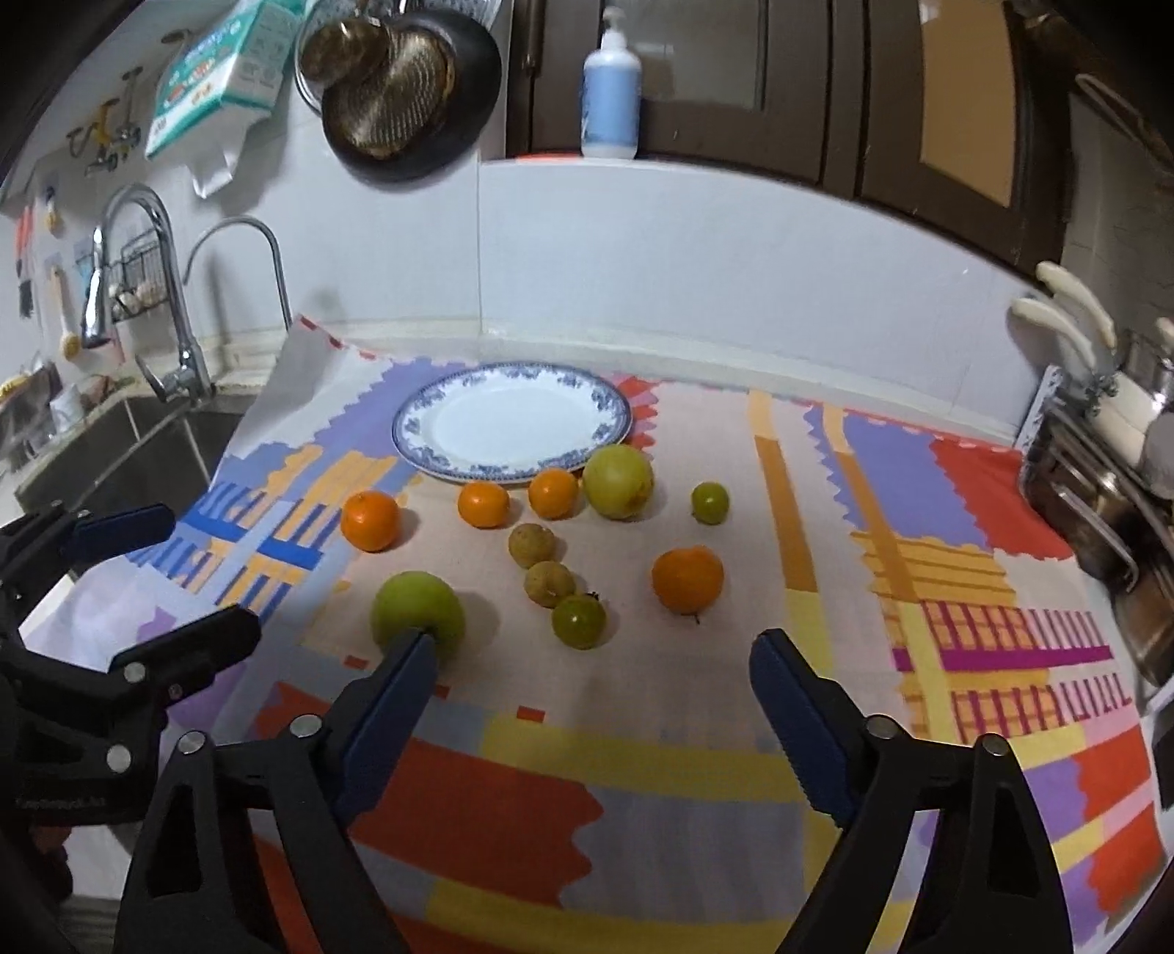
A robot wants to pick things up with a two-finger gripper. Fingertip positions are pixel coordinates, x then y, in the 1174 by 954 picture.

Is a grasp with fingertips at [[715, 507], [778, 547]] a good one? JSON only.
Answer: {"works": false, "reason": "finger_hits_object"}

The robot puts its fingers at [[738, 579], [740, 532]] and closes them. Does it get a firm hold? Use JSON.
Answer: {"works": false, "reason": "misses"}

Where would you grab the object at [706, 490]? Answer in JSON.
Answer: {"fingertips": [[682, 489], [742, 528]]}

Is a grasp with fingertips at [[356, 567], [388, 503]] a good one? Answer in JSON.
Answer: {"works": true}

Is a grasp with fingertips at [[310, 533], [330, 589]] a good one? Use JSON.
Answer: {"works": false, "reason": "misses"}

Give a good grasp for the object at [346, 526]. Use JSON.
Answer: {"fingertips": [[329, 533], [423, 532]]}

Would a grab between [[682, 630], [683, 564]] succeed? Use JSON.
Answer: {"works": true}

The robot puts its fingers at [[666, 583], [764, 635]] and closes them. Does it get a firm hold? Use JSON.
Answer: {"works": false, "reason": "finger_hits_object"}

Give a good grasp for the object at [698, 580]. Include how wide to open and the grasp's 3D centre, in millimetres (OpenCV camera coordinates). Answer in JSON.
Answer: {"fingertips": [[634, 569], [731, 621]], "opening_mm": 65, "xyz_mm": [50, 51, 253]}

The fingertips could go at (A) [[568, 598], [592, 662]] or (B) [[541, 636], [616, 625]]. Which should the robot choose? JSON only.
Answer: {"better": "B", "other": "blocked"}

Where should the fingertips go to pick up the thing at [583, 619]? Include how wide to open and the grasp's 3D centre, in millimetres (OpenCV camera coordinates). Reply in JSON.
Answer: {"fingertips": [[533, 627], [624, 630]], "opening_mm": 48, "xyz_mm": [-8, 66, 234]}

